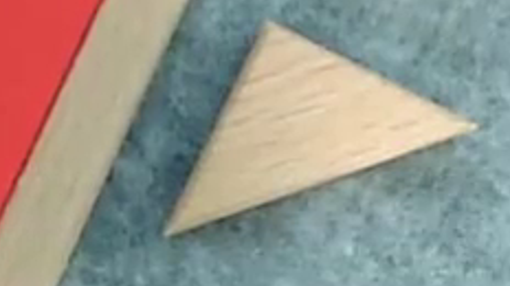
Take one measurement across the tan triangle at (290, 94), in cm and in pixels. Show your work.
Actual size ≈ 2.4 cm
Edges: (266, 24), (321, 182)
Apparent size = √((321 − 266)² + (182 − 24)²) = 167 px
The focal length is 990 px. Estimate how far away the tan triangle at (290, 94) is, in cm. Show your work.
Distance from the camera = focal length × actual size / apparent size = 990 × 2.4 / 167 = 14.2 cm
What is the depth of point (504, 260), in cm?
15.3
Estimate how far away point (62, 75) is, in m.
0.138
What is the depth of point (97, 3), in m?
0.138
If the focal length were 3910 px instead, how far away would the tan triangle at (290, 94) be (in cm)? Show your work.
Distance from the camera = focal length × actual size / apparent size = 3910 × 2.4 / 167 = 56.2 cm
